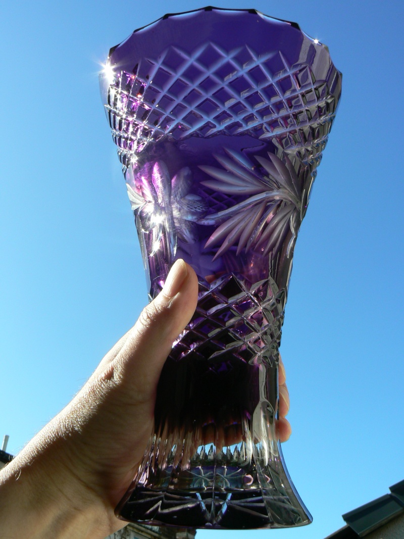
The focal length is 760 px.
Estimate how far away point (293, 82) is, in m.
0.408
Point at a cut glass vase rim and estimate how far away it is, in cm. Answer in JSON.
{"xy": [234, 10], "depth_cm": 38.9}
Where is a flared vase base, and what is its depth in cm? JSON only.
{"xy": [216, 508], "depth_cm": 35.2}
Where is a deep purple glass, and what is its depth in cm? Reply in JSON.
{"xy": [236, 238], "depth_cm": 39.1}
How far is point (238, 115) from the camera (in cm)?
40.1
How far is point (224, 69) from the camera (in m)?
0.398
